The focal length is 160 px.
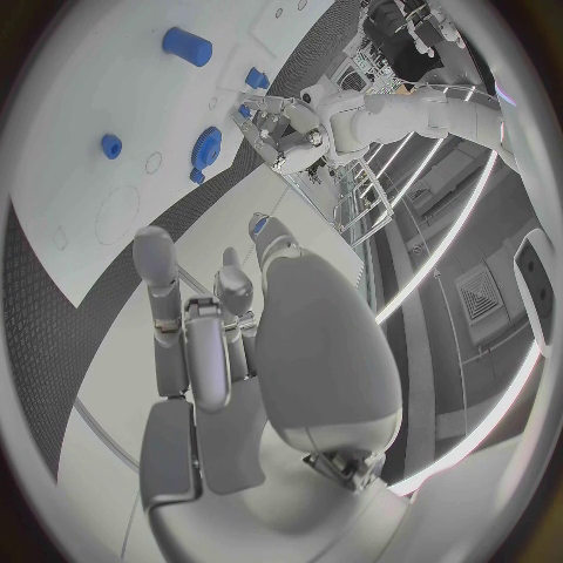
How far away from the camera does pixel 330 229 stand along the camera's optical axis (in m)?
1.050

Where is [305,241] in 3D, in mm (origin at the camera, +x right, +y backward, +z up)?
(196, -1007, 206)

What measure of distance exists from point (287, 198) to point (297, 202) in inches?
2.62

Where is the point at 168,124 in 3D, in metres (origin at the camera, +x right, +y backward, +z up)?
(-0.113, -0.112, 0.132)

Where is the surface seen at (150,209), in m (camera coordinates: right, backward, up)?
(-0.179, -0.176, 0.082)

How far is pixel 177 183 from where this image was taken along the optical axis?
0.206m

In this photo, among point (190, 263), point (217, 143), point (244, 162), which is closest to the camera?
point (217, 143)

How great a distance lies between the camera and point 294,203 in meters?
0.983

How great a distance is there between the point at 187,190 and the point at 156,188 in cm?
9.2

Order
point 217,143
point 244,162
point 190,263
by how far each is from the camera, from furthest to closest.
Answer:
point 190,263 > point 244,162 > point 217,143

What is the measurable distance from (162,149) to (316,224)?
0.999 metres

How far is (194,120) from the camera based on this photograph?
0.467 feet

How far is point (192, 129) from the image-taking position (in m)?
0.153

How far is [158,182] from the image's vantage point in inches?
6.33

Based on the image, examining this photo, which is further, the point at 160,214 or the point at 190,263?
the point at 190,263

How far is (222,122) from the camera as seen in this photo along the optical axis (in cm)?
19.6

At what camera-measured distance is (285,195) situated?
0.968 metres

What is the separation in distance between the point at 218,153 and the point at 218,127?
36mm

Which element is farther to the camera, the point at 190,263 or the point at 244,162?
the point at 190,263

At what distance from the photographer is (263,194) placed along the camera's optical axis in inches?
37.12

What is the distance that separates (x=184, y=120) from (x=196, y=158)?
66mm

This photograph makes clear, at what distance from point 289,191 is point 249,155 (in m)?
0.565
